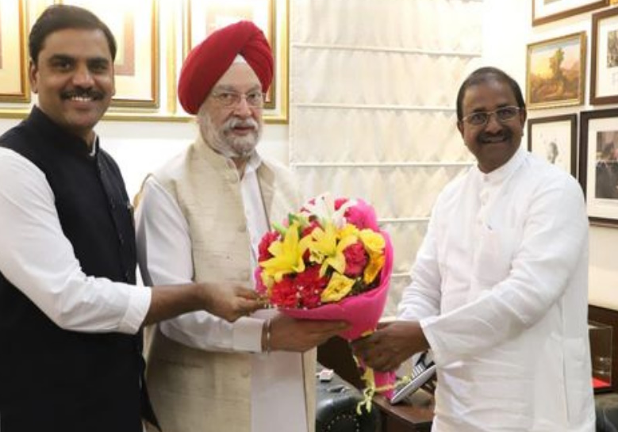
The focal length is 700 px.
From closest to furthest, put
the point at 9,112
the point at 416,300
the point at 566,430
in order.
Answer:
the point at 566,430 < the point at 416,300 < the point at 9,112

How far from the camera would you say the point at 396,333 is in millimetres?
1834

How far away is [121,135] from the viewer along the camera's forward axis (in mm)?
3114

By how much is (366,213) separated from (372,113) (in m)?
2.06

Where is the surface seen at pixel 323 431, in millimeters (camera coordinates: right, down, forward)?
(49, 747, 2423)

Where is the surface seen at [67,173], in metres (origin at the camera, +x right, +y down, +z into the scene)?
(-0.51, -0.09, 1.47)

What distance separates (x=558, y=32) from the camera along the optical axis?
357 cm

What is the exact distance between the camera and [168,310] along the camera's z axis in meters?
1.49

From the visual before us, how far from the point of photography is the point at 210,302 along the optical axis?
152cm

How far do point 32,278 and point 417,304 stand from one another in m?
1.15

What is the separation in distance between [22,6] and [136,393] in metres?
2.02

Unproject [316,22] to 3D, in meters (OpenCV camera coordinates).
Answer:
(0.04, -0.93, 3.38)

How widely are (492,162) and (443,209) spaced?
0.22 metres

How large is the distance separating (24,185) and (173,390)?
62 cm

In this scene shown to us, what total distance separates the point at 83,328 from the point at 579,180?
2.73 metres

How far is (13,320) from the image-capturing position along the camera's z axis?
140 cm

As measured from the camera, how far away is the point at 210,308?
1.52 meters

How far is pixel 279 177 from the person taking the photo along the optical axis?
1.82 meters

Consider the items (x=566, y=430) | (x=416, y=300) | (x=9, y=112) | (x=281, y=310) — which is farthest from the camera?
(x=9, y=112)

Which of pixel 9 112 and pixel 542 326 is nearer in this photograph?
pixel 542 326

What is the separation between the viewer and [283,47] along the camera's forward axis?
3.34 metres

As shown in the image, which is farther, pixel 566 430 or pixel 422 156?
pixel 422 156

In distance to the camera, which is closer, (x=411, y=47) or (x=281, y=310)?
(x=281, y=310)
